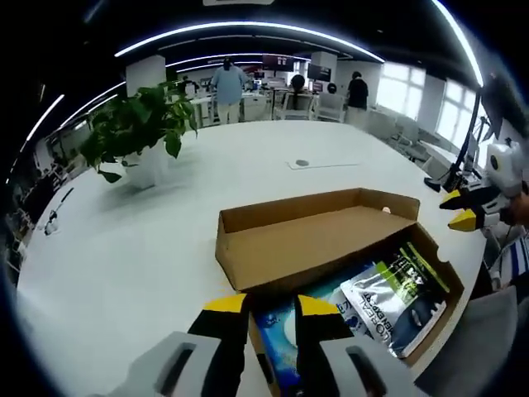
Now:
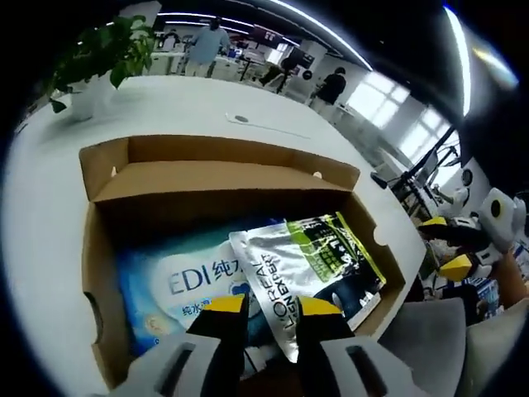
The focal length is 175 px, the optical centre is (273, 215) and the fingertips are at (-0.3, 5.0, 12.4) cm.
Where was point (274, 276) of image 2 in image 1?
[374, 307]
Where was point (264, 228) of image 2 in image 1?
[362, 274]
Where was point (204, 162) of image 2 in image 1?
[293, 222]
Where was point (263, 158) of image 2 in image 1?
[336, 204]
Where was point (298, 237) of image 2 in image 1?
[385, 274]
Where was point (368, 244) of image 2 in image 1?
[434, 264]
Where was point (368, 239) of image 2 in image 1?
[433, 259]
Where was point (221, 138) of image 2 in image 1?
[299, 197]
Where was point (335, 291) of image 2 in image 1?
[414, 308]
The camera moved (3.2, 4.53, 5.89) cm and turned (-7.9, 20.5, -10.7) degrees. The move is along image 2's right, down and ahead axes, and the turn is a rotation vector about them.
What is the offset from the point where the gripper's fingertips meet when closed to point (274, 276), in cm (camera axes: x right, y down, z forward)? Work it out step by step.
In image 1: (374, 307)
Lens distortion: too large to triangulate
Estimated depth ≈ 13.6 cm
Right of the camera ≈ 0.1 cm
Down from the camera ≈ 4.9 cm
From the fingertips = (right, down, depth) − fingertips = (0.1, 4.9, 13.6) − (-0.3, 5.0, 12.4) = (0.4, -0.1, 1.2) cm
Would the fingertips close on that exact spot? maybe
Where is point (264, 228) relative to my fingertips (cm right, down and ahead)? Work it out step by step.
In image 1: (362, 274)
Lens distortion: too large to triangulate
Estimated depth ≈ 16.7 cm
Right of the camera = (x − centre x) × depth ÷ focal length = (264 − 273) × 16.7 ÷ 175 = -0.9 cm
Down from the camera = (y − centre y) × depth ÷ focal length = (228 − 215) × 16.7 ÷ 175 = 1.2 cm
From the fingertips = (right, down, depth) − fingertips = (-0.9, 1.2, 16.7) − (-0.3, 5.0, 12.4) = (-0.6, -3.8, 4.3) cm
Would the fingertips close on that exact spot? no
